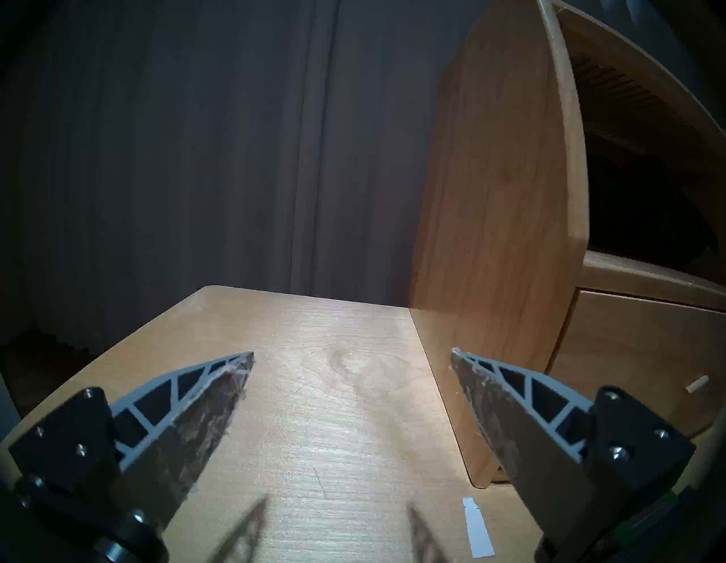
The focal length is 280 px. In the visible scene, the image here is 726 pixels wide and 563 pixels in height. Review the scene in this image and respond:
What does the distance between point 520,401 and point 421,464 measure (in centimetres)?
17.5

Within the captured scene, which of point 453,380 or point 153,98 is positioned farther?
point 153,98

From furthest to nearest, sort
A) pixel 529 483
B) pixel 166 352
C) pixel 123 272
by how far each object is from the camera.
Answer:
1. pixel 123 272
2. pixel 166 352
3. pixel 529 483

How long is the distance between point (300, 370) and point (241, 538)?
17.6cm

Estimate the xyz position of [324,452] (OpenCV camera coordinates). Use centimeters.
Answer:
(-2.7, 13.4, 20.4)

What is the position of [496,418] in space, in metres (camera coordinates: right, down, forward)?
(0.041, 0.041, 0.077)

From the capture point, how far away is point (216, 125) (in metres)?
0.871

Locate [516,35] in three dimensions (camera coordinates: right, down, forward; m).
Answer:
(0.119, -0.185, 0.166)

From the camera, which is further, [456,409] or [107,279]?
[107,279]

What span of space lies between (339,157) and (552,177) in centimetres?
86.6

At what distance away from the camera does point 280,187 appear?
928 millimetres

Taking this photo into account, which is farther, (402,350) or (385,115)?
(385,115)

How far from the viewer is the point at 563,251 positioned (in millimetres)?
129

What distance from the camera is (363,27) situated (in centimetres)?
79.5

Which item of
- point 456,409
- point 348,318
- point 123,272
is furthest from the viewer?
point 123,272

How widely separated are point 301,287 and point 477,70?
34.89 inches

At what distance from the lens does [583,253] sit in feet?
0.411

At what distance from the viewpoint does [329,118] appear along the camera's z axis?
87.5 centimetres

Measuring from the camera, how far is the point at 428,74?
32.92 inches

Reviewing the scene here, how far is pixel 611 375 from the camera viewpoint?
0.148 metres

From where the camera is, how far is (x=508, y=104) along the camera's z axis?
19.0cm

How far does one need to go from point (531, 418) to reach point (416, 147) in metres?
0.980

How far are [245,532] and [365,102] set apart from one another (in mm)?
1039
